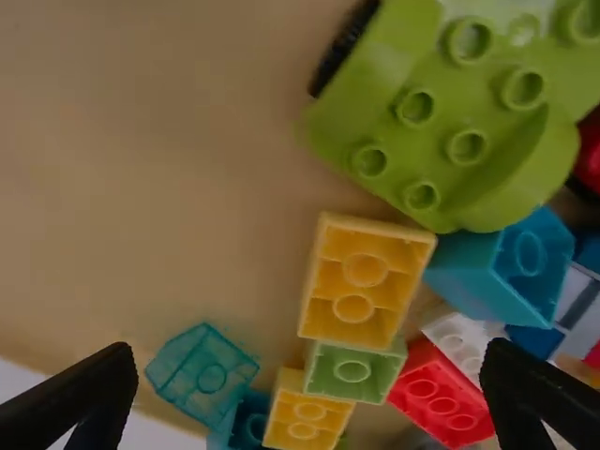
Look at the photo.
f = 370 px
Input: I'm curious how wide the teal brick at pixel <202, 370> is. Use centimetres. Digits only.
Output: 4.4
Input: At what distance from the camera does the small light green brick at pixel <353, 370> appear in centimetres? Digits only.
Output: 14.0
